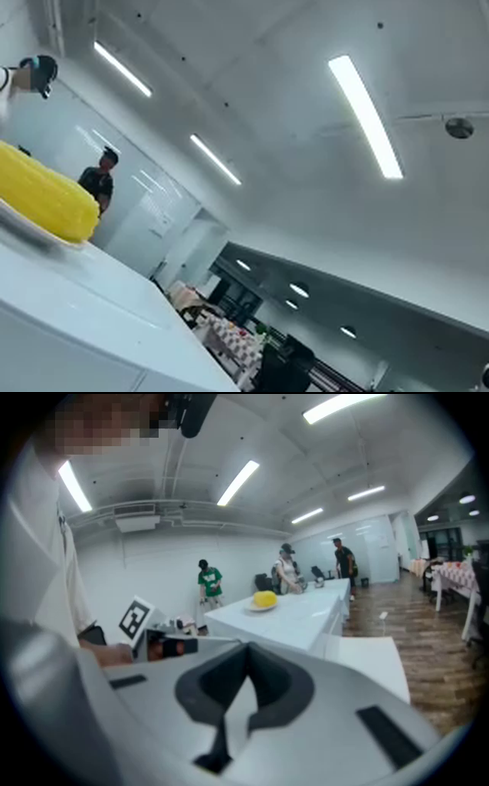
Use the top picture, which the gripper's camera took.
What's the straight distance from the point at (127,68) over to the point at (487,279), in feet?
Just about 18.3 feet.
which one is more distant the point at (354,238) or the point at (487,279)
The farther one is the point at (354,238).
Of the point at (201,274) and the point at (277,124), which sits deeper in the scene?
the point at (201,274)
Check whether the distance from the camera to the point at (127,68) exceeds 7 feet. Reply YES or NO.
YES
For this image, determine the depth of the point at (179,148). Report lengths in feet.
Its depth is about 17.6 feet.
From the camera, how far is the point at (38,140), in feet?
Looks like 13.3 feet.
